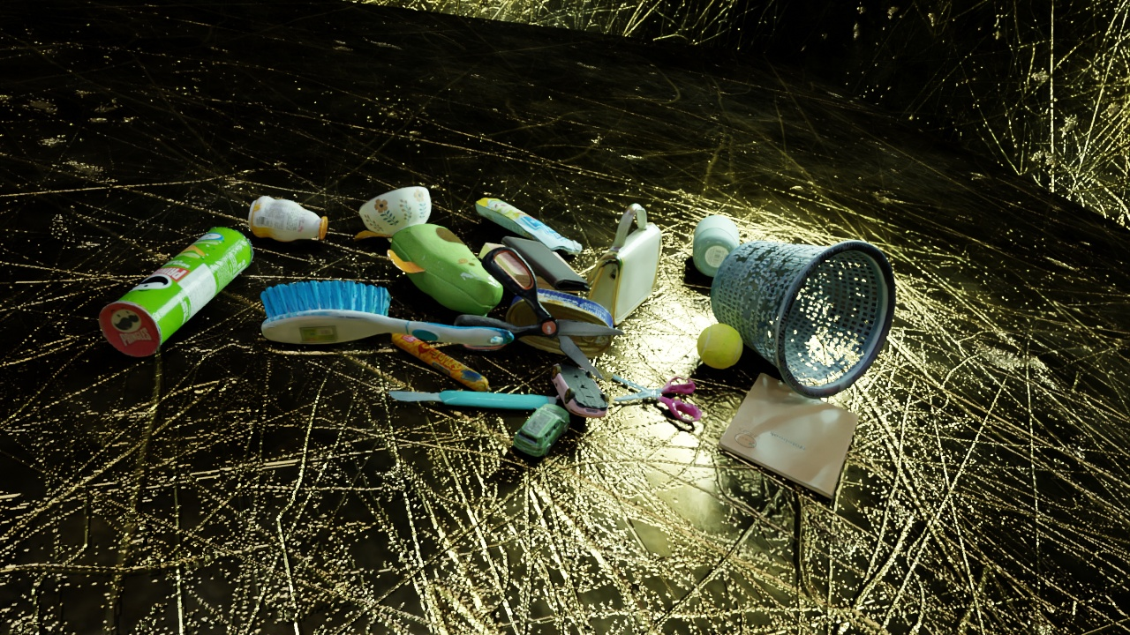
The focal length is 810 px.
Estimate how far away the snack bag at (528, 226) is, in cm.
139.4
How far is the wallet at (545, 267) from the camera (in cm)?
122.0
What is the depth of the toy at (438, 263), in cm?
116.6
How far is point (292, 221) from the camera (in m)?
1.18
